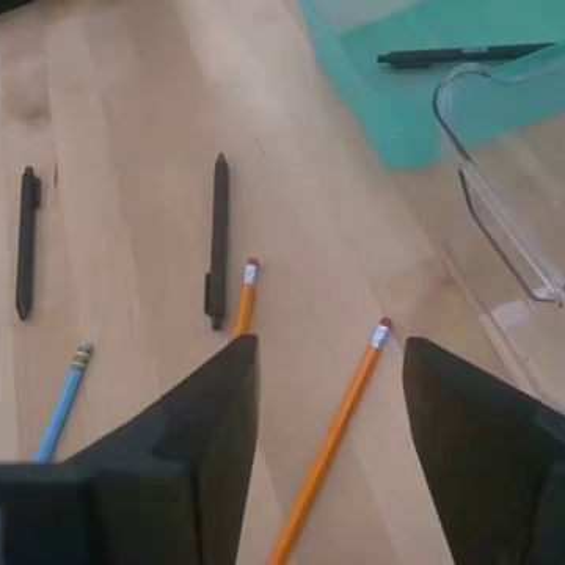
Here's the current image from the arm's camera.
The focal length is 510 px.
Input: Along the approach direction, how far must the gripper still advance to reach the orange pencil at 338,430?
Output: 130 millimetres
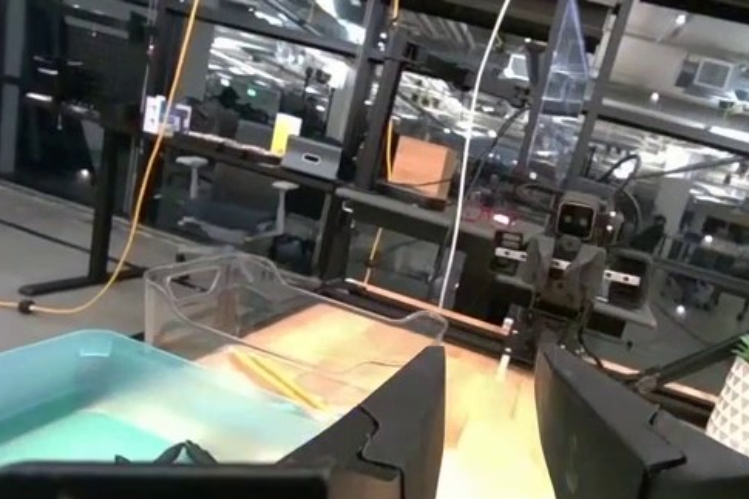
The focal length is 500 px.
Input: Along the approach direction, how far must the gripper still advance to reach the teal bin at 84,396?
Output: 239 millimetres
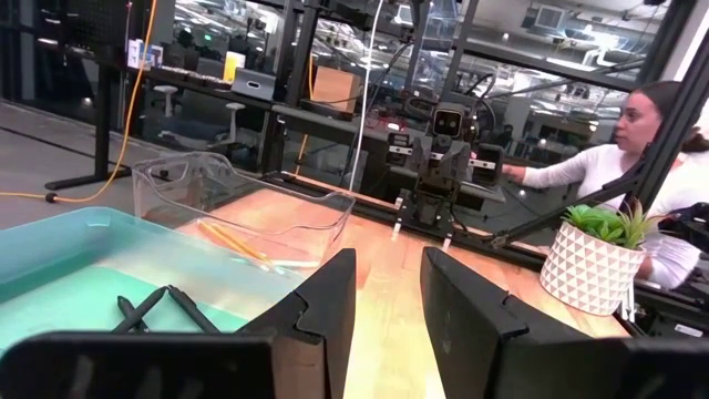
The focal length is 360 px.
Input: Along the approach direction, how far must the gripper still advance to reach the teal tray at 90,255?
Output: 244 millimetres
